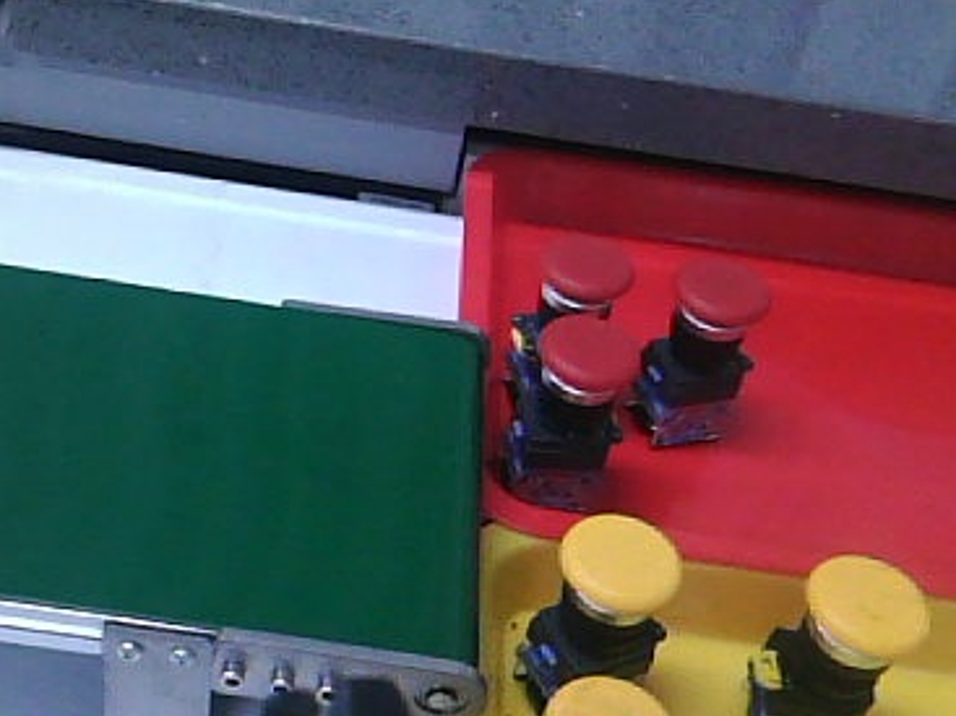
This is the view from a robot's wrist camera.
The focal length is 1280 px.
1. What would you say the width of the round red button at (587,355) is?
0.037 m.
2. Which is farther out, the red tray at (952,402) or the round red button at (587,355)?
The red tray.
